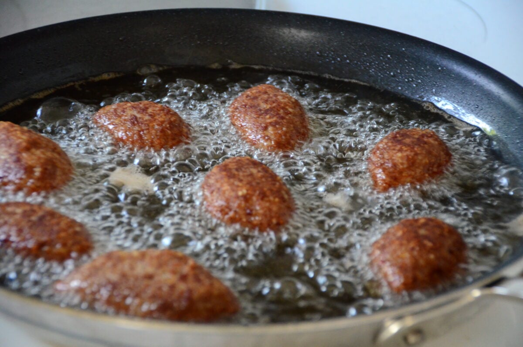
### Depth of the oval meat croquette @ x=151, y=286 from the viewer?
35.1 centimeters

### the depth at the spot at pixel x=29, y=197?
42.3 centimeters

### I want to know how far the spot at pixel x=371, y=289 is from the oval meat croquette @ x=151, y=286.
10.8 centimeters

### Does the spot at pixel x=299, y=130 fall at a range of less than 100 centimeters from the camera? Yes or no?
yes

